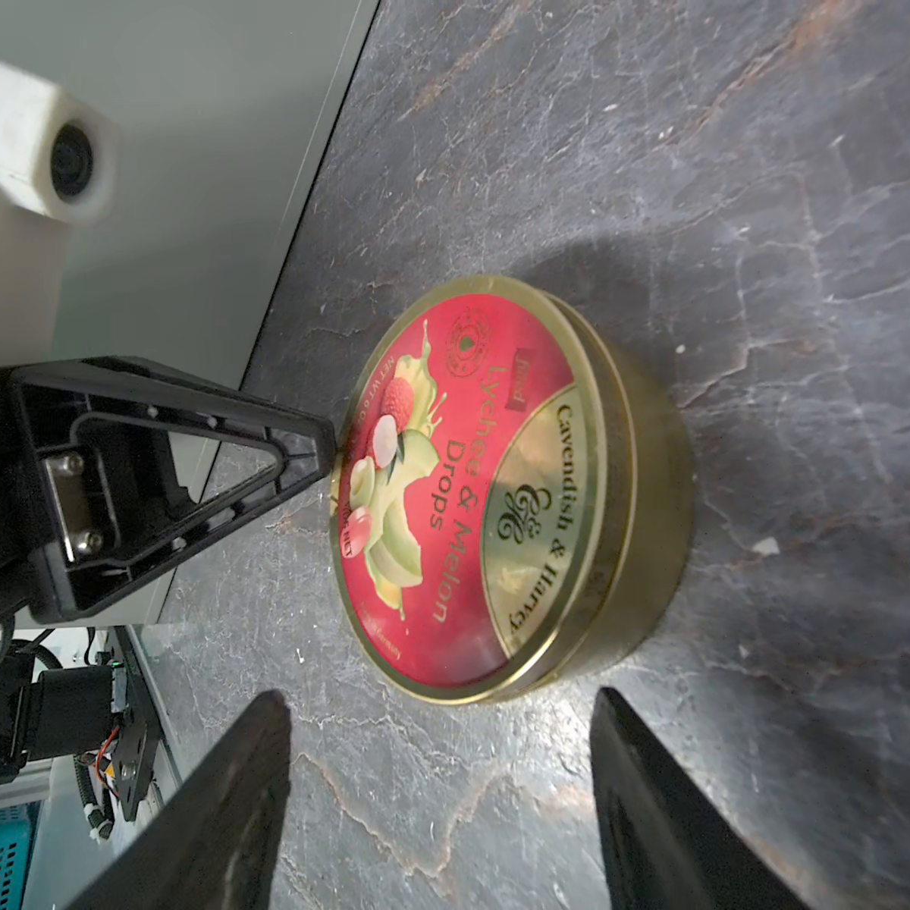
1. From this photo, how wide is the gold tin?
Approx. 4.0 inches
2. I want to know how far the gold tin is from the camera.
Approx. 4.3 inches
